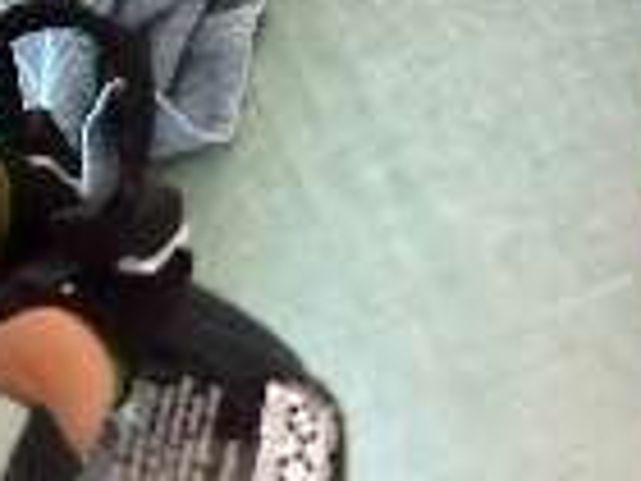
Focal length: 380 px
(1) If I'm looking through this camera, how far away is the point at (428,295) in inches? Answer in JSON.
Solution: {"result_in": 6.0}
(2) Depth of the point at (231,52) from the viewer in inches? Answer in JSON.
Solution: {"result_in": 6.5}
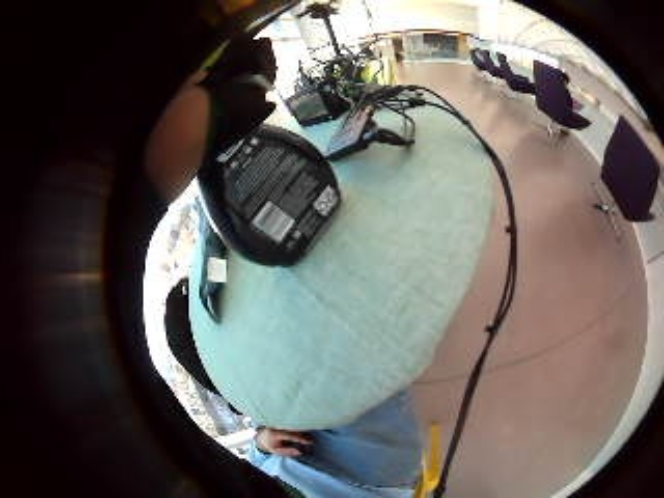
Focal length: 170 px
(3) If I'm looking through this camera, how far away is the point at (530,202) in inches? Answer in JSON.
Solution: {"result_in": 4.9}
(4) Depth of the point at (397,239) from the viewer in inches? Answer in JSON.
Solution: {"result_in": 5.7}
